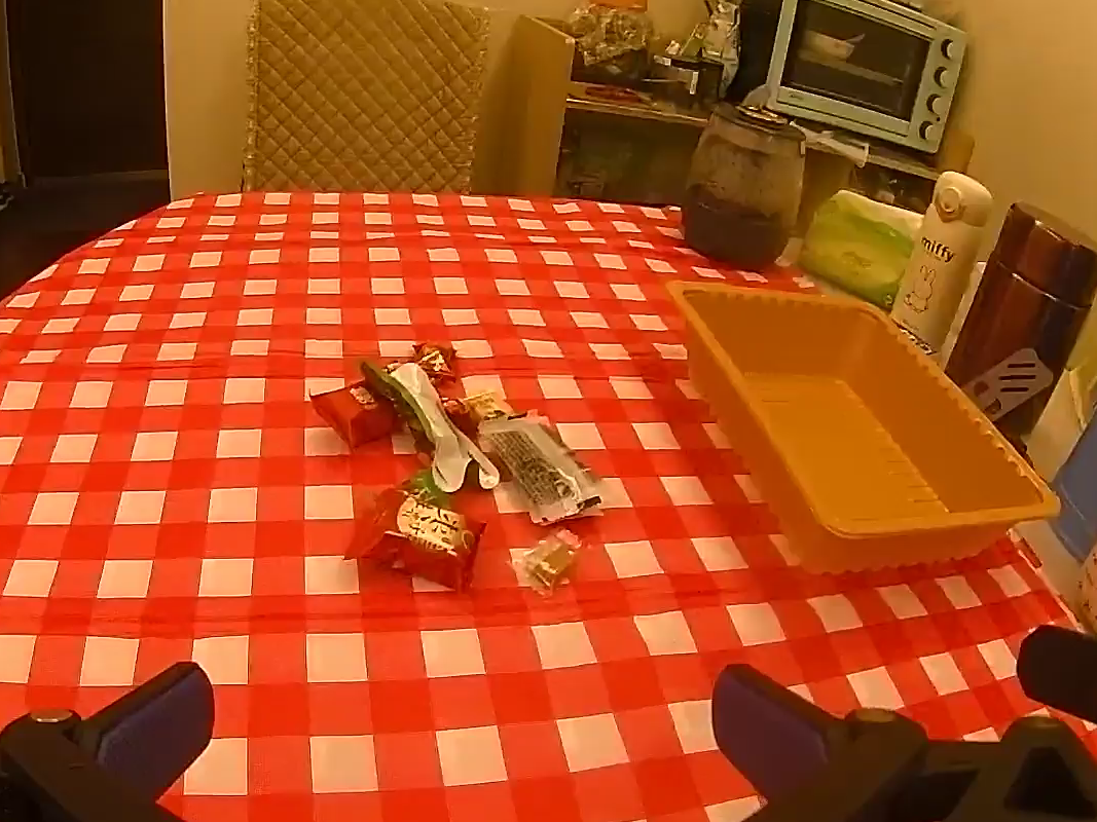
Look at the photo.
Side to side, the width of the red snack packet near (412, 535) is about 37 mm.
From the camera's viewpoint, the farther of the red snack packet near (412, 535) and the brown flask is the brown flask.
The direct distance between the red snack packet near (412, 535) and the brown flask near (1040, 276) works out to 582 mm.
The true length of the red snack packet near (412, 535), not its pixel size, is 65 mm.
